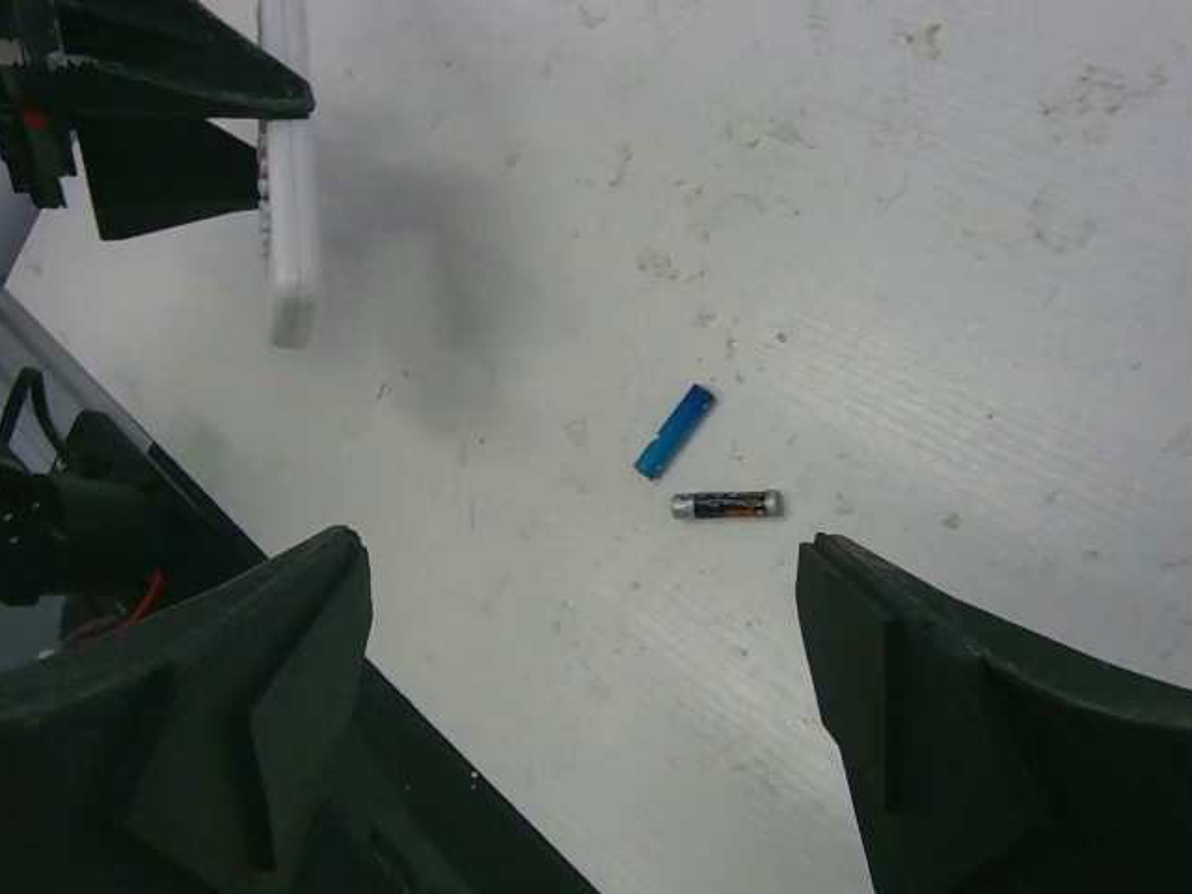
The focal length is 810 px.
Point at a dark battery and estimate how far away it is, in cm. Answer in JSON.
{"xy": [723, 503], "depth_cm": 30.9}
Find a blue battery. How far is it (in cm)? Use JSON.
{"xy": [695, 405], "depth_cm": 32.3}
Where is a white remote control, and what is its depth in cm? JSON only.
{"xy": [289, 203], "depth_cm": 28.1}
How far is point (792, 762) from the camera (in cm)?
29.1
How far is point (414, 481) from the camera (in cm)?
38.8
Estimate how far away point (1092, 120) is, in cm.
28.2
